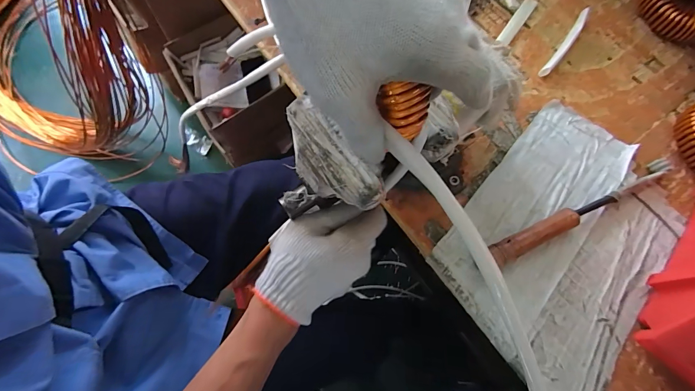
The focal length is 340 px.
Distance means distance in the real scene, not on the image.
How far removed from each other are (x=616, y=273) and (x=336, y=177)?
328mm

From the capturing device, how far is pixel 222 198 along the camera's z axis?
1.619ft

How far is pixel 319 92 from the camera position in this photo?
179 mm

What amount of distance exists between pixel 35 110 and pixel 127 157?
45.4 centimetres

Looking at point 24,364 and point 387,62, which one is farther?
point 24,364

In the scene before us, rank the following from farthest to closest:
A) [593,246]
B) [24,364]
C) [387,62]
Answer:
[593,246], [24,364], [387,62]

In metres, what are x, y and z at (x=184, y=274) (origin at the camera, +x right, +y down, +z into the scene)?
(-0.234, 0.114, 0.487)

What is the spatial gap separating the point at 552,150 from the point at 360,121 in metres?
0.327

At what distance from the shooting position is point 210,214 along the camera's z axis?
1.583 ft

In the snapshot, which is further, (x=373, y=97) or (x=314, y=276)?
(x=314, y=276)

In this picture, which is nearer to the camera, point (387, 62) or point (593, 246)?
point (387, 62)

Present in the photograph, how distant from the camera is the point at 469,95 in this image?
0.705ft

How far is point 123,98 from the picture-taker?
1.044 meters

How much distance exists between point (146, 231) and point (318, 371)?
0.752 meters

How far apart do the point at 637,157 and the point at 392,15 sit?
1.412 feet

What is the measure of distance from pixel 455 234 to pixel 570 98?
25.9 centimetres

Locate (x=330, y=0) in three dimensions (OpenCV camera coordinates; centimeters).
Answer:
(-0.8, -9.1, 15.9)

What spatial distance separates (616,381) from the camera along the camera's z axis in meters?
0.324

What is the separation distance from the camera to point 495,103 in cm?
31.0

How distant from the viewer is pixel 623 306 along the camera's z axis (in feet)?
1.143

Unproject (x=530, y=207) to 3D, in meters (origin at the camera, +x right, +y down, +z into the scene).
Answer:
(0.208, 0.013, 0.384)

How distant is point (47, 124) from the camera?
1.245 m

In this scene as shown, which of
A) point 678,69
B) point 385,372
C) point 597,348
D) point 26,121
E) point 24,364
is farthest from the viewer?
point 26,121
